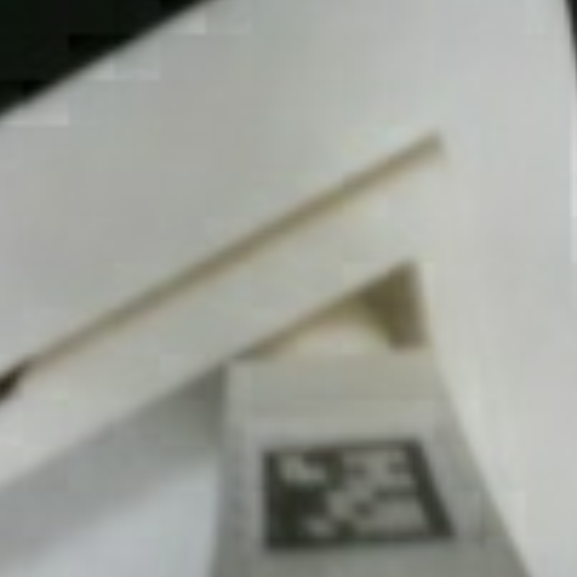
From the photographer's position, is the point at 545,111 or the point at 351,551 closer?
the point at 351,551

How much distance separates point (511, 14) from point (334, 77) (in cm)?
2.6

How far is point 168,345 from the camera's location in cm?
13.4

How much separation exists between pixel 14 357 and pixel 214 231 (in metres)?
0.03

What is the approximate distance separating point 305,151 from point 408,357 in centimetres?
2.3

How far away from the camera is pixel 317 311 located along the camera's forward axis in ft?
0.44

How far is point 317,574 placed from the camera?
0.09m

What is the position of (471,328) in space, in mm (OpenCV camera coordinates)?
(27, 3, 133)

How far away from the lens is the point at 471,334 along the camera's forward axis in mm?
133

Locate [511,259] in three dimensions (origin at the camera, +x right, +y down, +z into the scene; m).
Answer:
(0.032, -0.002, 0.132)

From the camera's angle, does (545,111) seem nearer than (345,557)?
No

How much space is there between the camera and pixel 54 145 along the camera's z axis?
0.13 metres

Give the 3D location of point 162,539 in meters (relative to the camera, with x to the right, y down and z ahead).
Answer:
(-0.023, 0.025, 0.165)

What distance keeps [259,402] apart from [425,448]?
0.080 ft

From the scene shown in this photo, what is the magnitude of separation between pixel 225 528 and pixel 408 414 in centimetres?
3.0

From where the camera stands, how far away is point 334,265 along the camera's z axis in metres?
0.13

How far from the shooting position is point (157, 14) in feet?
0.51

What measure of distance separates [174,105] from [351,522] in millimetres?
49

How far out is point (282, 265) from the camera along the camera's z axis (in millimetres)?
133

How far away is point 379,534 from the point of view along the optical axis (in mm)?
96
